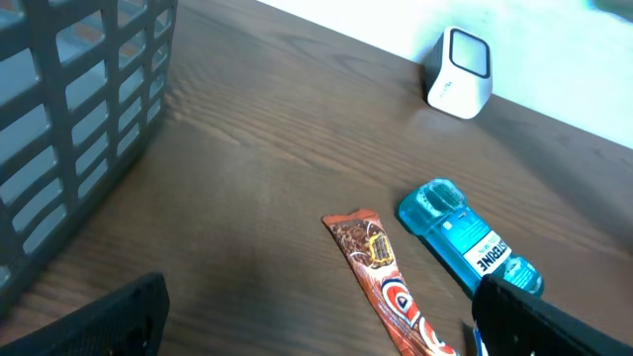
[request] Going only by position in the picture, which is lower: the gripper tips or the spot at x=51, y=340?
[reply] the spot at x=51, y=340
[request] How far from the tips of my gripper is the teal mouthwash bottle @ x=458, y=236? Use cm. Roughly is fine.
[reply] 23 centimeters
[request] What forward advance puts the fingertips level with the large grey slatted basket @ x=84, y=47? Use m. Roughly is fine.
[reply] 0.07 meters
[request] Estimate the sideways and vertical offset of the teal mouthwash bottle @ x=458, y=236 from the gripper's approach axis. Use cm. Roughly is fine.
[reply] 12 centimeters right, then 10 centimeters down
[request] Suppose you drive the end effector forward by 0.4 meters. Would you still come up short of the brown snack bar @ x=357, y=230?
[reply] no
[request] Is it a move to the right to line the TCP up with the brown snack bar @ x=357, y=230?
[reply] yes
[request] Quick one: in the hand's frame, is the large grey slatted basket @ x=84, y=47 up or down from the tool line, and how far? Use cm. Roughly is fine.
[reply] 6 centimeters up
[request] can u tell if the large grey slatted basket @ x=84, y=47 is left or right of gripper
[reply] left
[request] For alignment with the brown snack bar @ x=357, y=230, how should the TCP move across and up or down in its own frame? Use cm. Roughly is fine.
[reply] 3 centimeters right, then 8 centimeters down
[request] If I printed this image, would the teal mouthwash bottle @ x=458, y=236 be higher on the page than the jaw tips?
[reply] yes
